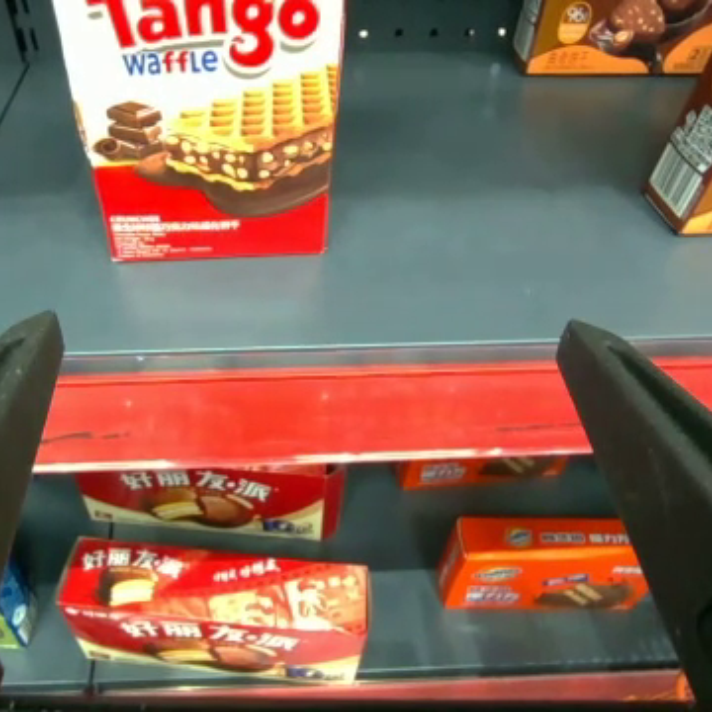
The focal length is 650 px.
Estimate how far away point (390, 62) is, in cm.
41.8
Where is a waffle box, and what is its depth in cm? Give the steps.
Pixel: (222, 612)
Edges: (59, 595), (366, 627)
Size in pixels = √((366 − 59)² + (627 − 595)²) = 309 px
Physical size ≈ 22.6 cm
Depth = focal length × physical size / size in pixels = 650 × 22.6 / 309 = 47.5 cm
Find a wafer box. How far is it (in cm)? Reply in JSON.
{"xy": [534, 564], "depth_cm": 52.4}
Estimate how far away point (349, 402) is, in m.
0.244
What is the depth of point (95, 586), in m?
0.477
